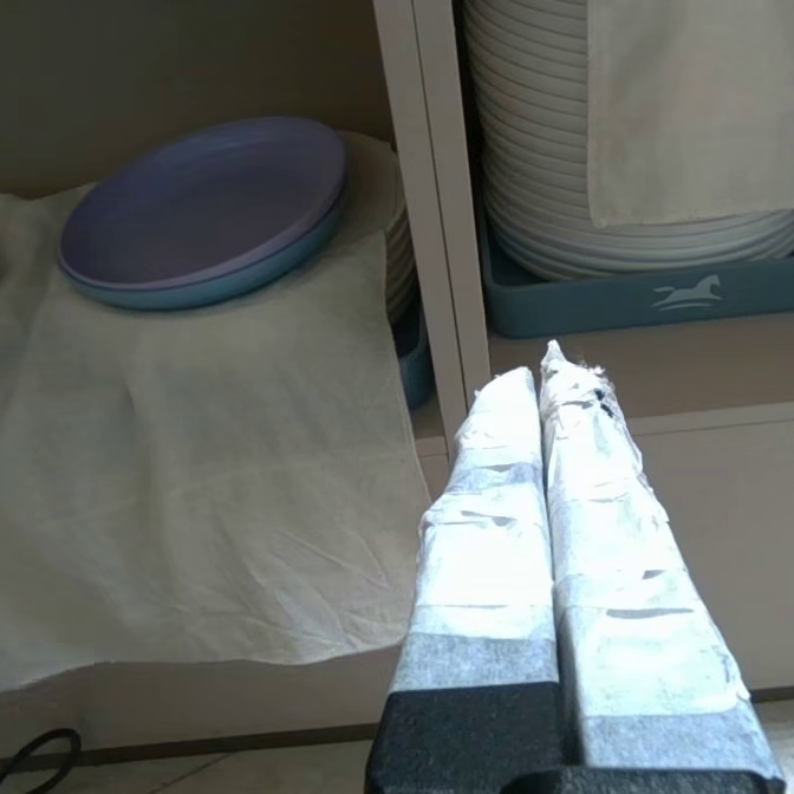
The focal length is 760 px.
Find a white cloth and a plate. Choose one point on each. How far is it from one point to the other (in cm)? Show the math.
White cloth: at (774, 104), depth ≈ 42.2 cm
Plate: at (228, 193), depth ≈ 52.8 cm
Difference in the image plane ≈ 33.9 cm
Depth difference = 52.8 − 42.2 = 10.6 cm
Total distance = √(difference in the image plane² + depth difference²) = √(33.9² + 10.6²) = 35.5 cm
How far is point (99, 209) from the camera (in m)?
0.52
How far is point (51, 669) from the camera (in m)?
0.52
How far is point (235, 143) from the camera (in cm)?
55.8
